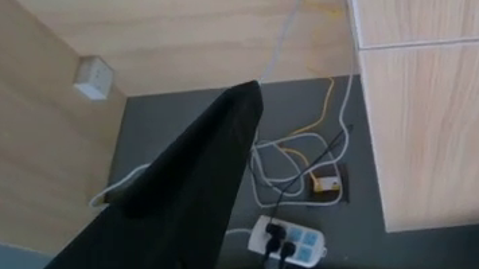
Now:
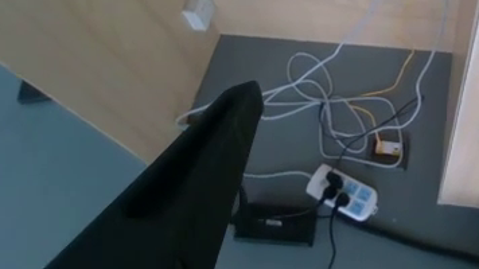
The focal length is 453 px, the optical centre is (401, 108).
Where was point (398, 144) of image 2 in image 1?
[336, 178]
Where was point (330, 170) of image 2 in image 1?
[269, 221]
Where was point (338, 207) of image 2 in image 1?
[285, 258]
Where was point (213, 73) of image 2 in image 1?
[125, 141]
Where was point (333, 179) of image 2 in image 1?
[273, 231]
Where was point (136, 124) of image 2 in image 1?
[41, 219]
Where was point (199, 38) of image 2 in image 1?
[100, 108]
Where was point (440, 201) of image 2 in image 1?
[388, 229]
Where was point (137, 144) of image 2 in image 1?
[42, 240]
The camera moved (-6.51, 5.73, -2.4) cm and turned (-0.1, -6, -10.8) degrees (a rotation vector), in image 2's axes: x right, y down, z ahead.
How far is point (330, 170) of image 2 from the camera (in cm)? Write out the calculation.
Match in image 1: (269, 221)
Lens distortion: small
Corrected for the turn = (269, 221) rotated by (0.1, 6, 10.8) degrees = (301, 196)
Parallax in x = 301 - 330 = -29 px
Pixels from centre = 301 - 401 = -100 px
Depth = (focal length × move right - pixels from centre × move ahead) / parallax = (453 × (-6.51) - (-100) × (-2.4)) / (-29) = (-2949.03 - 240) / (-29) = -3189.03 / (-29) = 110.0 cm
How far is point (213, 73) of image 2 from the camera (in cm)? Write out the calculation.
Match in image 1: (125, 141)
Lens distortion: small
Corrected for the turn = (125, 141) rotated by (0.1, 6, 10.8) degrees = (185, 93)
Parallax in x = 185 - 213 = -28 px
Pixels from centre = 185 - 401 = -216 px
Depth = (focal length × move right - pixels from centre × move ahead) / parallax = (453 × (-6.51) - (-216) × (-2.4)) / (-28) = (-2949.03 - 518.4) / (-28) = -3467.43 / (-28) = 123.8 cm
